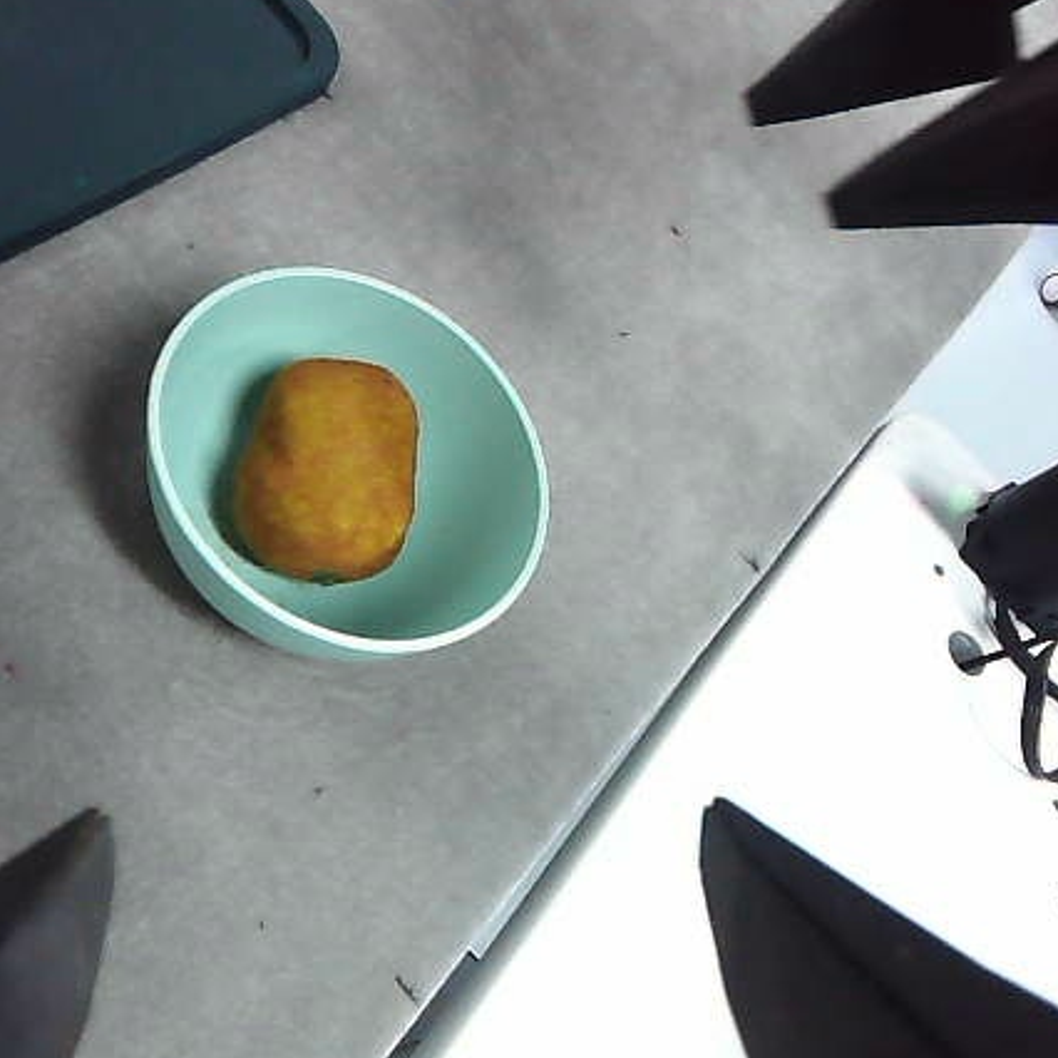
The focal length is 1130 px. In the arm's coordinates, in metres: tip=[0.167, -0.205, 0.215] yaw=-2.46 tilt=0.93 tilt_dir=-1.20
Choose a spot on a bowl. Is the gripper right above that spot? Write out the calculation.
Bowl: pixel (197, 378)
Going straight down, the gripper lands at: (120, 1043)
Error right in the picture ≈ -0.006 m (measured in the arm's xy plane; from this camera angle, the point appears right of the landing spot)
Error up in the picture ≈ 0.175 m
Picture right, in the arm's axes = (cos(yaw), sin(yaw)) = (cos(-2.46), sin(-2.46)) = (-0.777, -0.630)
Picture up, in the arm's axes = (-sin(yaw), cos(yaw)) = (0.630, -0.777)
Move = error right * picture right + error up * picture up = -0.006 * (-0.777, -0.630) + 0.175 * (0.630, -0.777) = (0.115, -0.132) m
Goal = tip + move = (0.167, -0.205) + (0.115, -0.132) = (0.282, -0.337) m
Distance to move = sqrt(0.115^2 + (-0.132)^2) = 0.175 m
Lined up (within 0.02 m)? 0.175 >= 0.02, so no
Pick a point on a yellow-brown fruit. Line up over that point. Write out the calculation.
Yellow-brown fruit: pixel (324, 465)
Going straight down, the gripper lands at: (120, 1043)
Error right in the picture ≈ 0.031 m
Error up in the picture ≈ 0.148 m
Picture right, in the arm's axes = (cos(yaw), sin(yaw)) = (cos(-2.46), sin(-2.46)) = (-0.777, -0.630)
Picture up, in the arm's axes = (-sin(yaw), cos(yaw)) = (0.630, -0.777)
Move = error right * picture right + error up * picture up = 0.031 * (-0.777, -0.630) + 0.148 * (0.630, -0.777) = (0.069, -0.135) m
Goal = tip + move = (0.167, -0.205) + (0.069, -0.135) = (0.236, -0.340) m
Distance to move = sqrt(0.069^2 + (-0.135)^2) = 0.152 m
Lined up before the move (within 0.02 m)? 0.152 >= 0.02, so no
